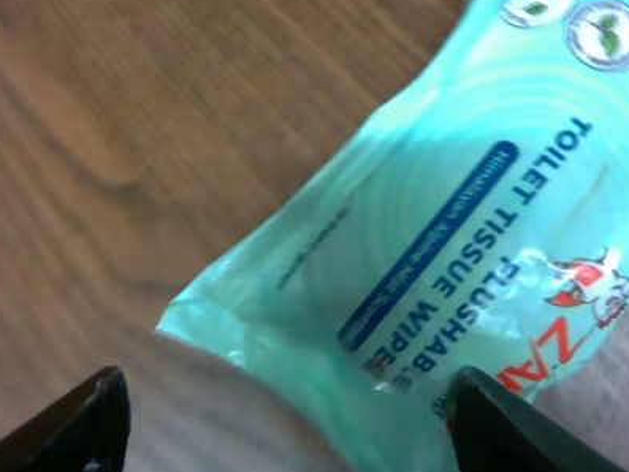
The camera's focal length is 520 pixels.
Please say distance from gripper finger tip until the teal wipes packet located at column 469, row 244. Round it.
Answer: roughly 0.04 m
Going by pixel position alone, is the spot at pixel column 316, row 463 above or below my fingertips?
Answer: below
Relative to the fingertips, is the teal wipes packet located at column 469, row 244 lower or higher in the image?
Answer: higher
